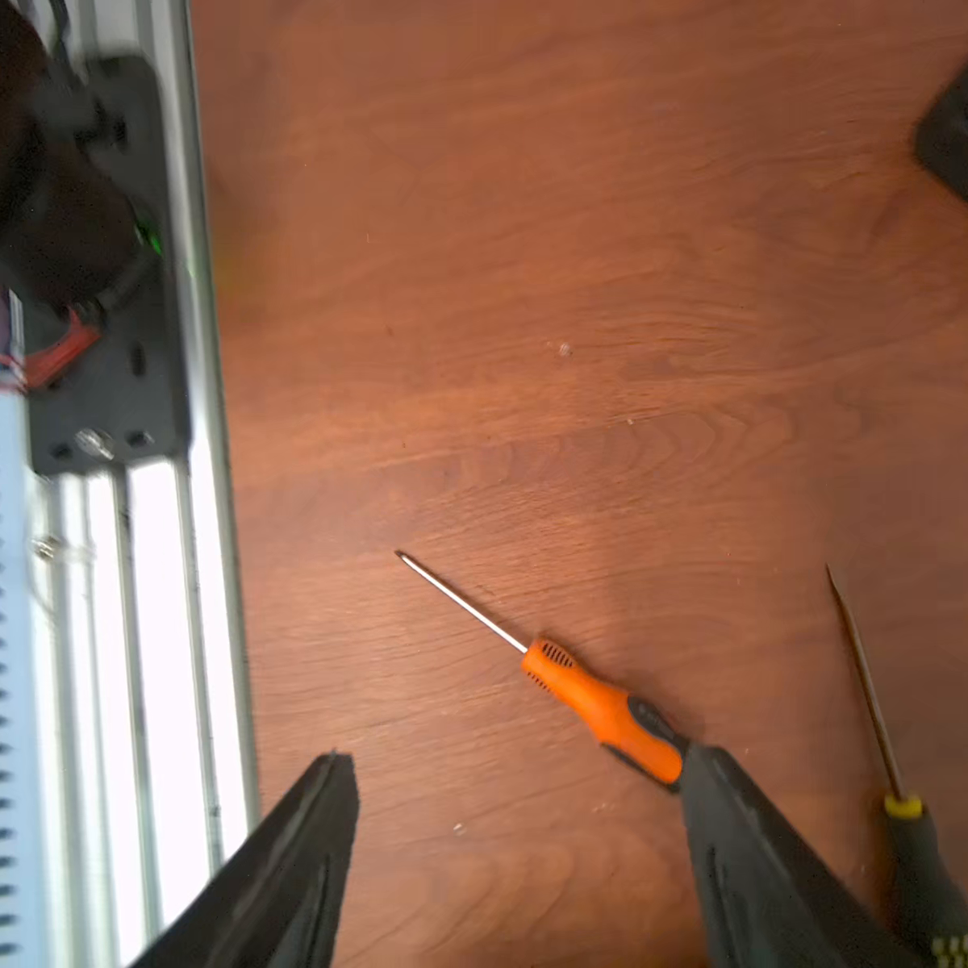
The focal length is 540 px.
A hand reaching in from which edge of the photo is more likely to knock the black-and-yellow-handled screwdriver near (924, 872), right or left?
right
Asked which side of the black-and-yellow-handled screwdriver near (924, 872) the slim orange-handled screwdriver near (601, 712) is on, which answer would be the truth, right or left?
left
